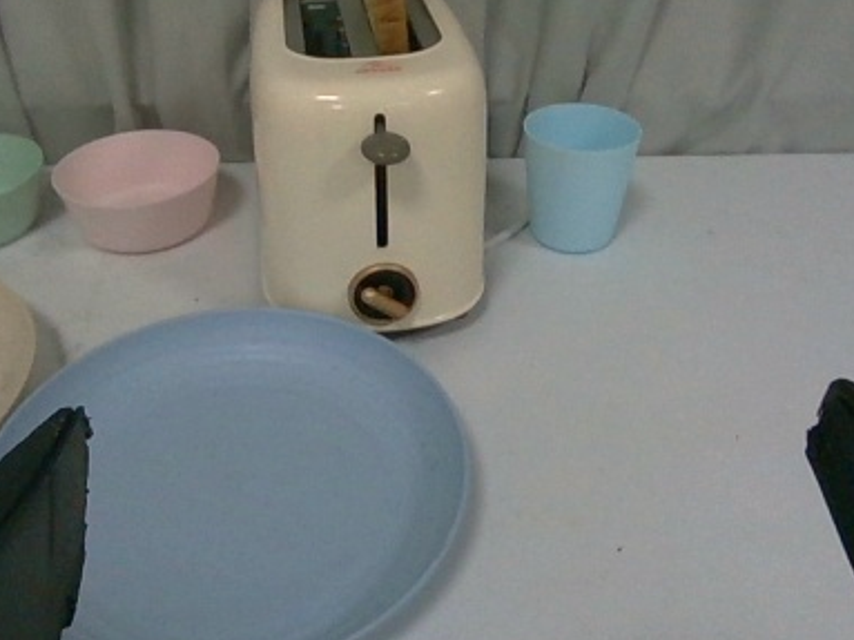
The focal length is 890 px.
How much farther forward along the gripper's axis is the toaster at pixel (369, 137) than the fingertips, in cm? 33 centimetres
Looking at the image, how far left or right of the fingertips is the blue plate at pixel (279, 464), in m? 0.04 metres left
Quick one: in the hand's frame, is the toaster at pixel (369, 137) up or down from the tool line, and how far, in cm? 12 centimetres down
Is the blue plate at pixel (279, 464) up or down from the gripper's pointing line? down
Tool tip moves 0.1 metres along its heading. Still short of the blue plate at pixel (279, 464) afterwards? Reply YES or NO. YES
